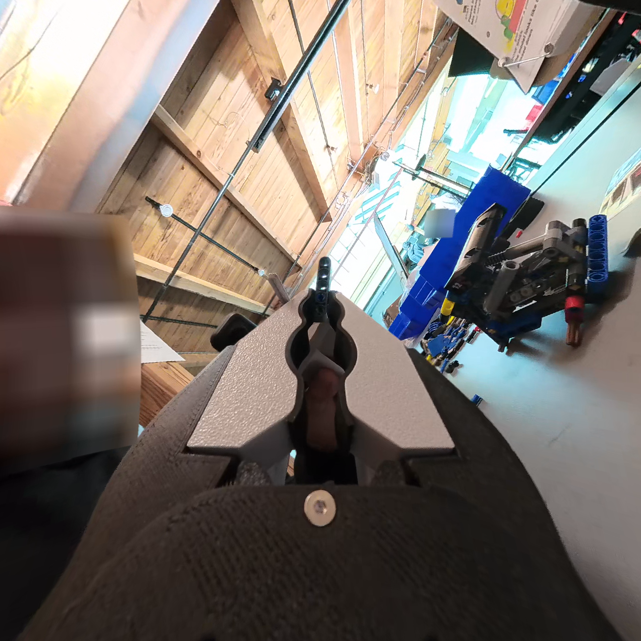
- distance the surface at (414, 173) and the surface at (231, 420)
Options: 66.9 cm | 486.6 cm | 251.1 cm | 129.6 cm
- 486.6 cm
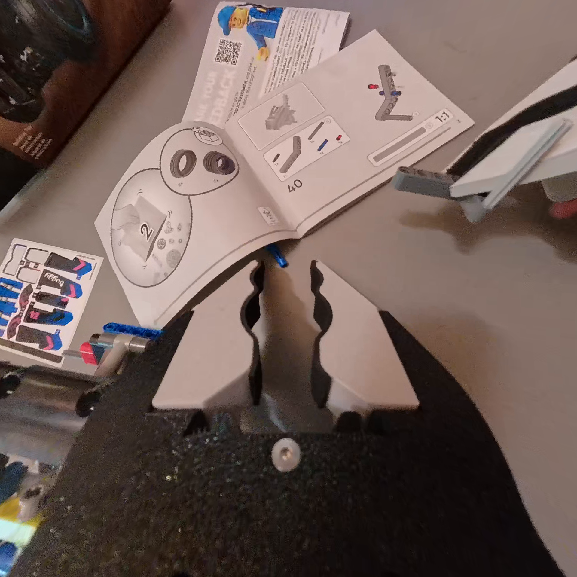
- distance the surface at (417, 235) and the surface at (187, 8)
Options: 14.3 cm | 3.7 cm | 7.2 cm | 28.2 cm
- 28.2 cm
